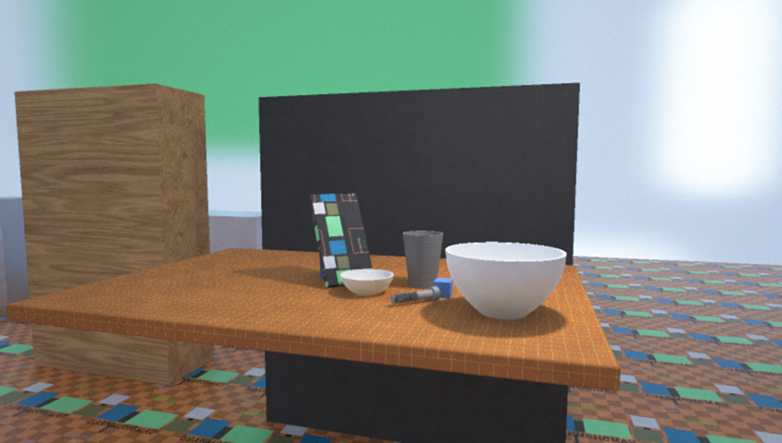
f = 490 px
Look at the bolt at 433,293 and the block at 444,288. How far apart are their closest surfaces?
0.9 centimeters
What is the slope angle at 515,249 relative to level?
84°
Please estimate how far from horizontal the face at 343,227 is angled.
62°
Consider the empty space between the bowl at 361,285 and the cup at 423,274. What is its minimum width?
4.2 centimeters
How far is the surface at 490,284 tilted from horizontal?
69°
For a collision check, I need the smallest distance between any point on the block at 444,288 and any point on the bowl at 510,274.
4.3 centimeters
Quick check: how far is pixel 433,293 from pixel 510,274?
19.8 centimeters
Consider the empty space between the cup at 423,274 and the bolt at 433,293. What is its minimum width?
7.2 centimeters
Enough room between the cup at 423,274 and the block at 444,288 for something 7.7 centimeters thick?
no
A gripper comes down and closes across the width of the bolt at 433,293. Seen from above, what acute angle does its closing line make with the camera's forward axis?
28°
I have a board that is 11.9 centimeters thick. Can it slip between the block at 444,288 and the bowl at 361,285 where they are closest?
no
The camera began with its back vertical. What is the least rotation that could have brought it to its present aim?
6°
